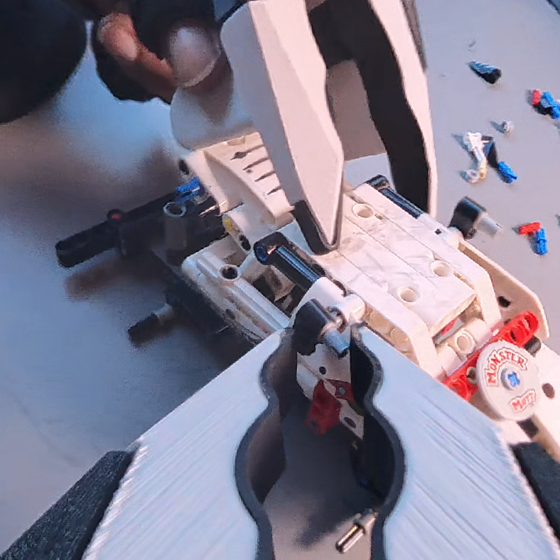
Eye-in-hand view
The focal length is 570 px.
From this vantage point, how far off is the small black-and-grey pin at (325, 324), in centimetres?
15.1
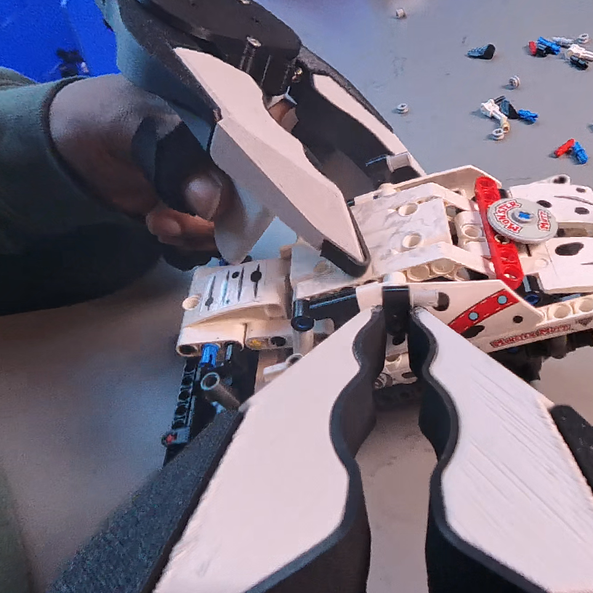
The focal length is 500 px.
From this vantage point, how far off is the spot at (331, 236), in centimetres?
16.2
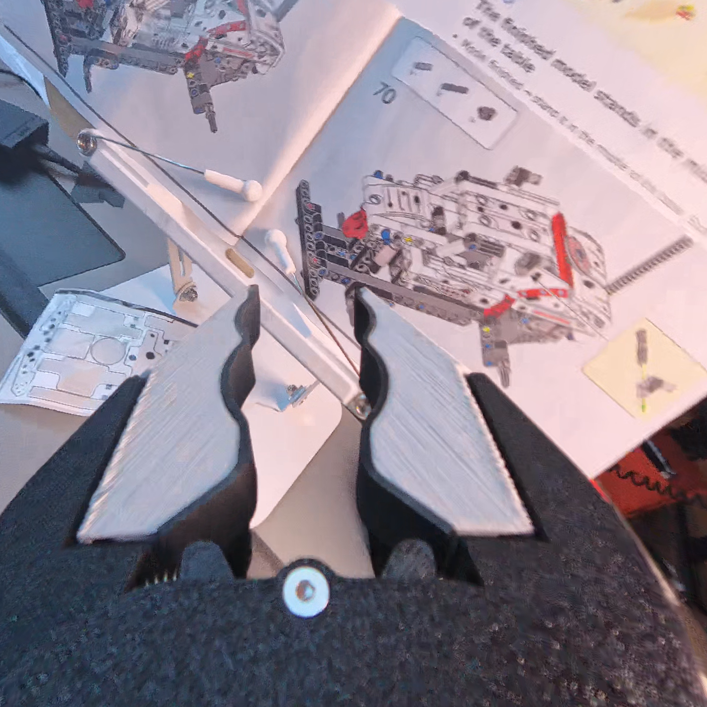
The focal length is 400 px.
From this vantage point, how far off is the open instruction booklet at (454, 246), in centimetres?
17.9
